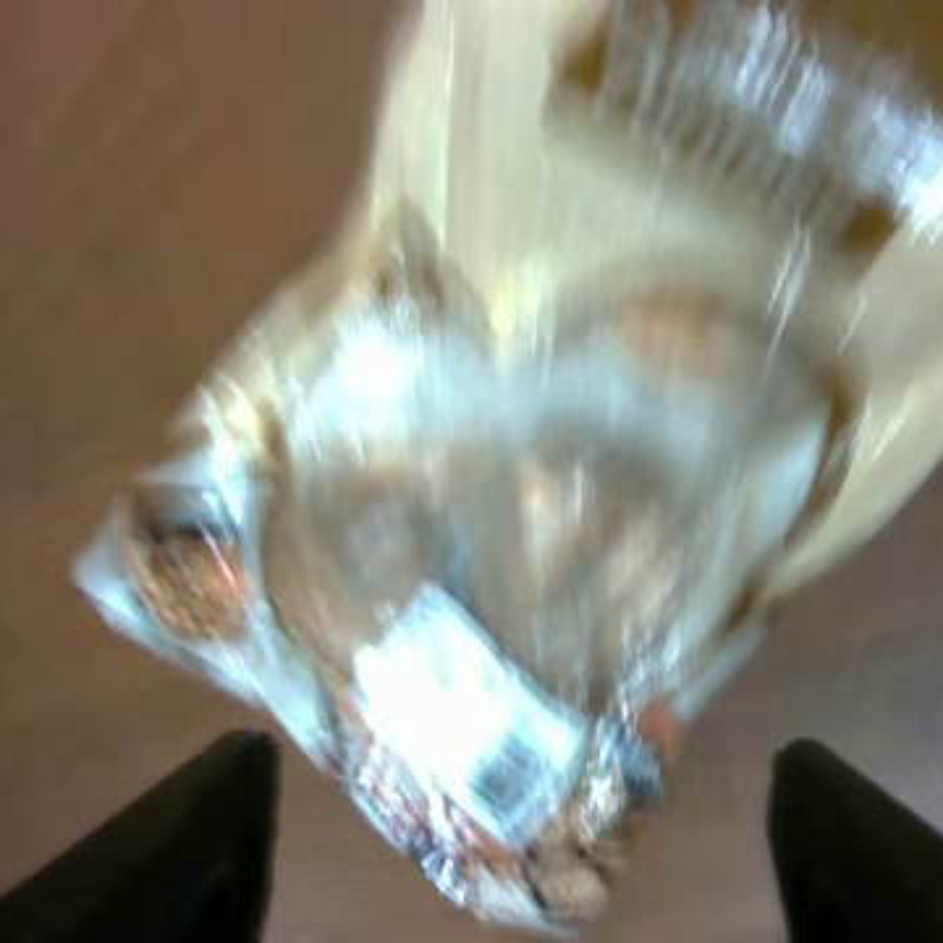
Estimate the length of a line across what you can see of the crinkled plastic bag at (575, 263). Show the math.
Actual span ≈ 14.2 cm
Edges: (384, 106), (884, 517)
Span in the image = sqrt((884 - 384)^2 + (517 - 106)^2) = 647 px
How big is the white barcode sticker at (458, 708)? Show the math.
Actual span ≈ 5.4 cm
Edges: (384, 641), (561, 801)
Span in the image = sqrt((561 - 384)^2 + (801 - 641)^2) = 239 px
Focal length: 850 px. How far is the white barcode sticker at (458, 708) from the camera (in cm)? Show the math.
Depth = focal length * actual span / span in the image = 850 * 5.4 / 239 = 19.2 cm
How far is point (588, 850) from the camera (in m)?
0.200
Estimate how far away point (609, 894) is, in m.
0.217
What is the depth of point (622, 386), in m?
0.175
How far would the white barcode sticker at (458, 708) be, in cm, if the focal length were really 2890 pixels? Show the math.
Depth = focal length * actual span / span in the image = 2890 * 5.4 / 239 = 65.3 cm
